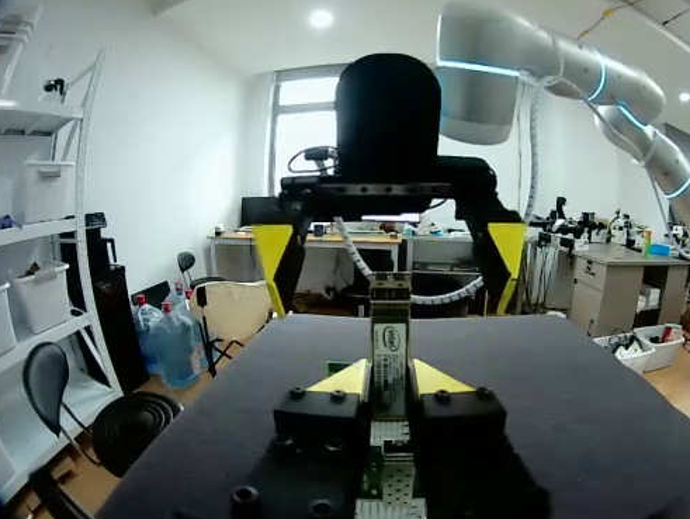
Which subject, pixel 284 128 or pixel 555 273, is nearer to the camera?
pixel 555 273

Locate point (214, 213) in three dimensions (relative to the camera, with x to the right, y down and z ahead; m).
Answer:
(-1.356, -0.459, 2.809)

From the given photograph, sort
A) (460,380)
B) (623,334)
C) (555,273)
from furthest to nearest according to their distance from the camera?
1. (555,273)
2. (623,334)
3. (460,380)

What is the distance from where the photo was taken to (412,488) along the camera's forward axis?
0.353 ft

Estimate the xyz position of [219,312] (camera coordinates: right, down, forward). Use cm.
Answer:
(-61.1, 25.6, 132.7)

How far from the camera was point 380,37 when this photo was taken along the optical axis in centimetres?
215.5

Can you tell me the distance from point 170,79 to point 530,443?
293.6 cm

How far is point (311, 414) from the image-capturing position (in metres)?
0.074

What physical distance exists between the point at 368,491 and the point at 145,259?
2420 millimetres

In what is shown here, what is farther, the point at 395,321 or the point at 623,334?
the point at 623,334

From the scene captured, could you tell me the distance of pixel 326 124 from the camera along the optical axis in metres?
3.081

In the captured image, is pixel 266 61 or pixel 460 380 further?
pixel 266 61

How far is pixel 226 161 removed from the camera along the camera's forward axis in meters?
2.933

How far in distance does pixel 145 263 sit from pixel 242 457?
88.19 inches

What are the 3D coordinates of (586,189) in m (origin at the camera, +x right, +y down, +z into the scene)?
(2.497, -0.737, 2.263)

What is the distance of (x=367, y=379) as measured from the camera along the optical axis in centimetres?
10.4

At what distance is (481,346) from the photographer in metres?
0.486

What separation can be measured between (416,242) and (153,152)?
99.37 inches

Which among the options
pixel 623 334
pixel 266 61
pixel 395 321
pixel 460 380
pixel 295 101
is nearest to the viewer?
pixel 395 321

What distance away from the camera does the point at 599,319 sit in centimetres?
132.4

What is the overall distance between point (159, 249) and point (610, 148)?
4536 mm

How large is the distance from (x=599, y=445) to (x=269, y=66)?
3702mm

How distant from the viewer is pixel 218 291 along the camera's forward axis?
1283mm
